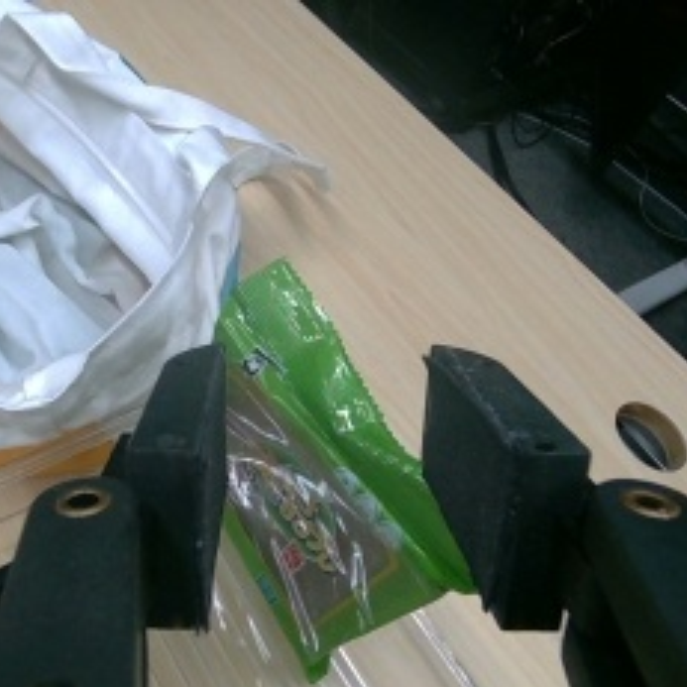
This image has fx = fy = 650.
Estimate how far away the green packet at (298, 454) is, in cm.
20.7
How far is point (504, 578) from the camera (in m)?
0.076
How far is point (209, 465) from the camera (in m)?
0.077
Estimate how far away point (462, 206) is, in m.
0.500
